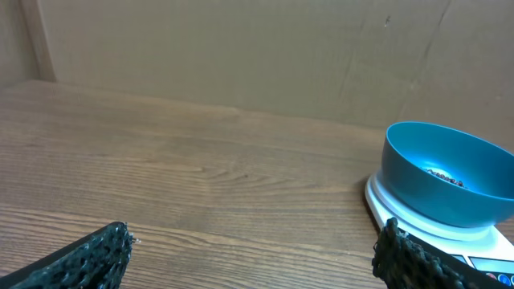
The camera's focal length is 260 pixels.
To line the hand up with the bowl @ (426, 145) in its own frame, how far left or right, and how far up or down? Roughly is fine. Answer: 10 inches right and 4 inches down
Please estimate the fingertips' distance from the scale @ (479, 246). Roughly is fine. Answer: roughly 13 inches
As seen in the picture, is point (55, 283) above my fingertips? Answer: no
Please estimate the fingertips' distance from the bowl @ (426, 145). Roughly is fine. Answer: roughly 16 inches
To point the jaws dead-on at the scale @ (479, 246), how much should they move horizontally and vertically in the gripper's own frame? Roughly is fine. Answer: 10 inches right and 6 inches down
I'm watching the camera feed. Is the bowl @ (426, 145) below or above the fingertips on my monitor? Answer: above
